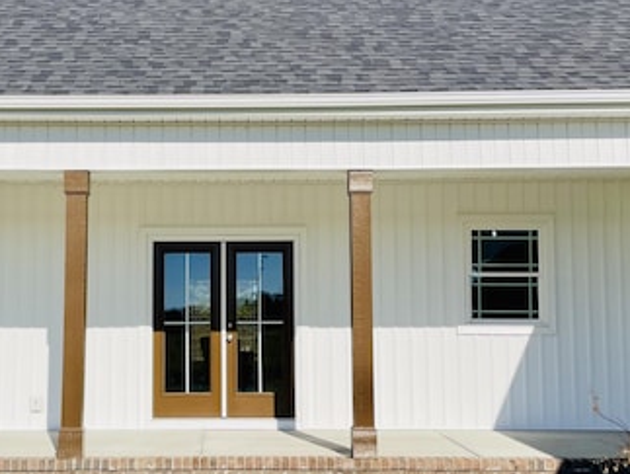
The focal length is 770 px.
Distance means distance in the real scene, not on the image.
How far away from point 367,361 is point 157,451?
2.03 m

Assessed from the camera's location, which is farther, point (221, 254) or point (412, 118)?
point (221, 254)

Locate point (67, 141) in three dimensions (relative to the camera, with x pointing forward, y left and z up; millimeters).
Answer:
(6602, 2172, 840)

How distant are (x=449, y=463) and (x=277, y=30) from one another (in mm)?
4628

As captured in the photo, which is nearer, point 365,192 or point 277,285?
point 365,192

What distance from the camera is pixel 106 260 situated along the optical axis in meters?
8.20

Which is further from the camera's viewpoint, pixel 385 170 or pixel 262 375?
pixel 262 375

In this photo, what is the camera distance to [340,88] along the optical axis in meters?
6.93

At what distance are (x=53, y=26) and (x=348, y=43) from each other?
312 cm

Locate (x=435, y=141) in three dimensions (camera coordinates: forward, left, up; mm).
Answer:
(6953, -1038, 828)

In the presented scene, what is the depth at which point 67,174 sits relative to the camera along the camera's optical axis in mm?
6563

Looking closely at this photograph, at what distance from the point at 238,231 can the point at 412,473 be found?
3.25 meters

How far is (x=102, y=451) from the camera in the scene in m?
6.60

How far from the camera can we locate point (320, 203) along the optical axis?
8.51m

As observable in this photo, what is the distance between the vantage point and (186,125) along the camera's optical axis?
6736mm

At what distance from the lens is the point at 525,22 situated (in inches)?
338

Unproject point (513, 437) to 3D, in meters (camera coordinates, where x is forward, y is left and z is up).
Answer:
(7.84, -1.96, -2.01)

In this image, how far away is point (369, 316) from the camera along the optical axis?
6633mm

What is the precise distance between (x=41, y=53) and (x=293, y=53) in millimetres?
2464

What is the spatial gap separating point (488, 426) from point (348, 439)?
5.85 ft

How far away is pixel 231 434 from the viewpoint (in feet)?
25.1
